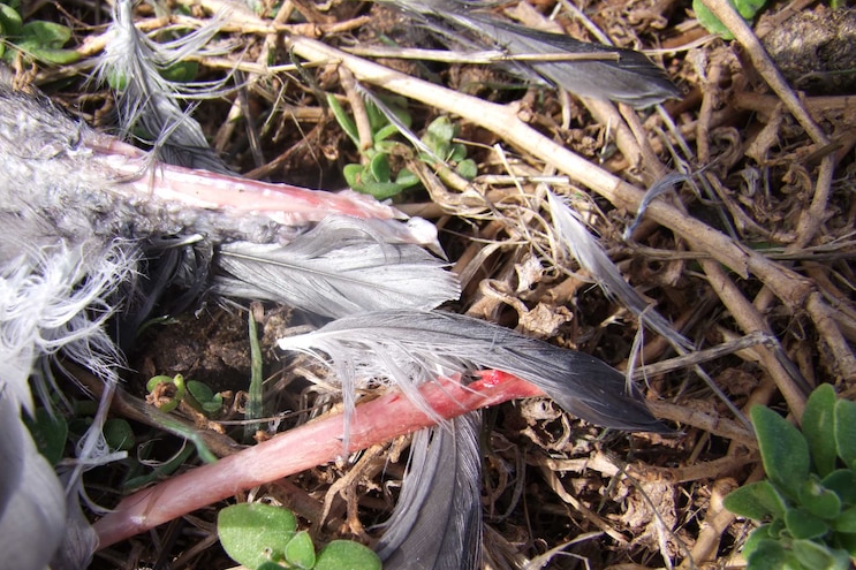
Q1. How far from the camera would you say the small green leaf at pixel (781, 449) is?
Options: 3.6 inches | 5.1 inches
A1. 3.6 inches

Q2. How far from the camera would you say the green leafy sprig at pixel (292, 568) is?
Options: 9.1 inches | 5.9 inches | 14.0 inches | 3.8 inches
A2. 3.8 inches

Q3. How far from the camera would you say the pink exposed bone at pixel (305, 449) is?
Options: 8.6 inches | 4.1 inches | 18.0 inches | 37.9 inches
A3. 4.1 inches

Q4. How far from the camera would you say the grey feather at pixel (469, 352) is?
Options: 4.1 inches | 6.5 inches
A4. 4.1 inches

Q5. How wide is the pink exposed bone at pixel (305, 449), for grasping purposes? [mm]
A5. 5 millimeters

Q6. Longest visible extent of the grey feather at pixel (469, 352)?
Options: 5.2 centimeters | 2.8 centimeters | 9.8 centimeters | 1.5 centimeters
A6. 5.2 centimeters

